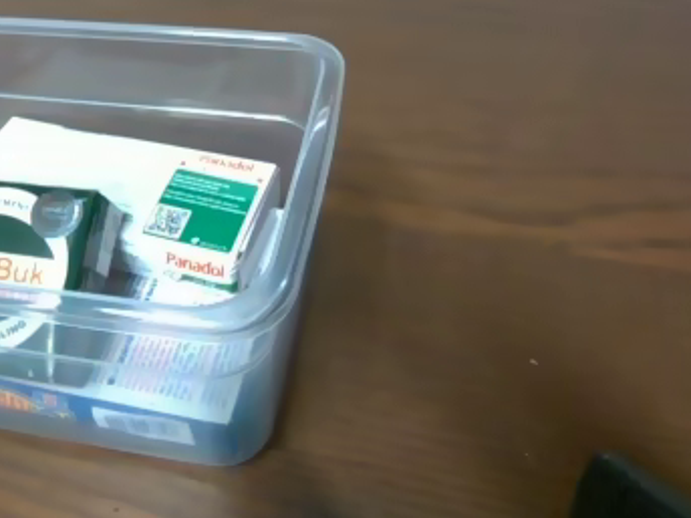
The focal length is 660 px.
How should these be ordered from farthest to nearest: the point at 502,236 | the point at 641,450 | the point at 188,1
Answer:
the point at 188,1
the point at 502,236
the point at 641,450

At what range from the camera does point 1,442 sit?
225 millimetres

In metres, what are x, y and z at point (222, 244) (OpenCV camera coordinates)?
(-0.043, -0.005, 0.221)

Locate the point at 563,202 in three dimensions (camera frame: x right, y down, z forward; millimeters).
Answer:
(100, -26, 324)

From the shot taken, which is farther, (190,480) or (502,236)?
(502,236)

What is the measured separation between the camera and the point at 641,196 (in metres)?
0.33

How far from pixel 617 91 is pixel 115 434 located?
324mm

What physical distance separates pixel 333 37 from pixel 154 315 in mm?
316

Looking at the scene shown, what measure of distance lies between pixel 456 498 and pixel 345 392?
53 millimetres

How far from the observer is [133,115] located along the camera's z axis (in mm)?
255

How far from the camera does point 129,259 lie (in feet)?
0.73

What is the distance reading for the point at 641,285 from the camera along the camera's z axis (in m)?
0.29

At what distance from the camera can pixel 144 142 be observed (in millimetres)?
249

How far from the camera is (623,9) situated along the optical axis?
451 mm

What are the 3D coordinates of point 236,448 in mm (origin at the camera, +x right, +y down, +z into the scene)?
(-37, 63, 215)

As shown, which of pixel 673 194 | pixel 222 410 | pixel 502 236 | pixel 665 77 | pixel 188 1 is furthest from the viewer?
pixel 188 1

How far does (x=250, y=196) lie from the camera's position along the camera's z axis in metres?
0.23

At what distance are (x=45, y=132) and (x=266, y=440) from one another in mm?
152

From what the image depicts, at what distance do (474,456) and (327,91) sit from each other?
0.440 feet

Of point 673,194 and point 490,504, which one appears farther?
point 673,194

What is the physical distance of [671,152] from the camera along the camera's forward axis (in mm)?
352

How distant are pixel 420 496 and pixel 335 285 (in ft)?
0.31
